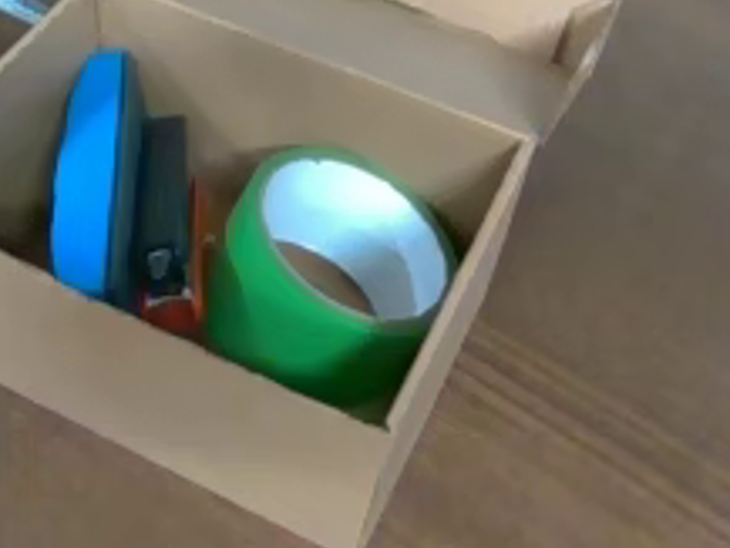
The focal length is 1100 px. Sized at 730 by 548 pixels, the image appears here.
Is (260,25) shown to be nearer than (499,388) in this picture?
Yes

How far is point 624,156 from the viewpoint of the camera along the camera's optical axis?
21.32 inches

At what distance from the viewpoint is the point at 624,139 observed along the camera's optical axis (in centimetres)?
54.8

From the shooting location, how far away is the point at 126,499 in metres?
0.407

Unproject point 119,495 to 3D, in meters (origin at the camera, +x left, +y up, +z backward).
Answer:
(0.092, -0.082, -0.407)

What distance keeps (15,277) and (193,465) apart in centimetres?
10.0

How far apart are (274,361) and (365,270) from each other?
0.230 ft

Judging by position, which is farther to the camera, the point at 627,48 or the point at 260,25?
the point at 627,48

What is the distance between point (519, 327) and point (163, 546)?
17.4cm

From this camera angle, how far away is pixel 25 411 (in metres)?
0.422

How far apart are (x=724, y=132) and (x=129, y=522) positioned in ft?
1.143

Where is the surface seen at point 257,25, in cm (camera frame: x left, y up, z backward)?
(4.3, 9.9, -42.4)

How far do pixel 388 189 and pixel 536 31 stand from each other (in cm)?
13.3

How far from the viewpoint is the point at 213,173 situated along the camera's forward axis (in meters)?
0.488

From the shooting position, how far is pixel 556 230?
508 mm

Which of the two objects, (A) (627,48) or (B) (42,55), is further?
(A) (627,48)

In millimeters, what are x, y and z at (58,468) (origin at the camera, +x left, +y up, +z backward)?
(116, -73, -410)

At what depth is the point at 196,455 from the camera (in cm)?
39.9

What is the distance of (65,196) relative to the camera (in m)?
0.386

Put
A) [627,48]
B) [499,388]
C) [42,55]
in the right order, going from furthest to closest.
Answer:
[627,48], [499,388], [42,55]

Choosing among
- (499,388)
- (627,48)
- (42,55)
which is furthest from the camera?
(627,48)

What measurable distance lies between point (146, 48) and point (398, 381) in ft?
0.568

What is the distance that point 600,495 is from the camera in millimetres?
433
